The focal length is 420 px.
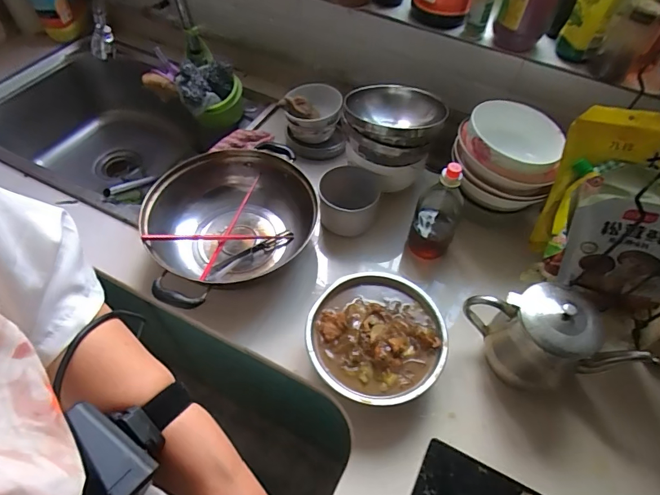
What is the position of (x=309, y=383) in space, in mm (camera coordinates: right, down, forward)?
(-29, 190, 593)

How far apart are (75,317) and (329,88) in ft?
2.152

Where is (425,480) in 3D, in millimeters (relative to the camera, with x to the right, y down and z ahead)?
(117, 285, 512)

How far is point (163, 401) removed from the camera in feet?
1.007

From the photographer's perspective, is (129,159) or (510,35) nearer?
(510,35)

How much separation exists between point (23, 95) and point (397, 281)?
105.6cm

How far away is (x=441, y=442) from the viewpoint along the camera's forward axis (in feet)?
1.771

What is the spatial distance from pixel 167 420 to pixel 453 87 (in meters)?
0.743

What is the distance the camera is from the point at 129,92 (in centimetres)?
104.4

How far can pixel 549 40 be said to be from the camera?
733mm

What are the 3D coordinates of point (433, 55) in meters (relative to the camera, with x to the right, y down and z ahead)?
(0.186, -0.346, 0.753)

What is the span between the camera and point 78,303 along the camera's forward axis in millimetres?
313

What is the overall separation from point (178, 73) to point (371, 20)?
1.274 ft

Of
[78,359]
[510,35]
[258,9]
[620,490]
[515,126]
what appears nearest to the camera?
[78,359]

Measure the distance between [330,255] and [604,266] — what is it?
42.4cm

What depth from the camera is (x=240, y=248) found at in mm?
719

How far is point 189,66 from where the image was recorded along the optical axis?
2.760 feet

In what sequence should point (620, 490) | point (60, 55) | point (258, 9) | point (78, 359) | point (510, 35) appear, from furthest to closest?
point (60, 55) → point (258, 9) → point (510, 35) → point (620, 490) → point (78, 359)

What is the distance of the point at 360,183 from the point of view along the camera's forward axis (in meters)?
0.764

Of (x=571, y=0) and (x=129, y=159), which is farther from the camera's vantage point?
(x=129, y=159)

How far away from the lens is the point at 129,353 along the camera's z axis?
12.43 inches

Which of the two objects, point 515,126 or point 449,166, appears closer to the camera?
point 449,166

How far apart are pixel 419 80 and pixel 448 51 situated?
75 millimetres
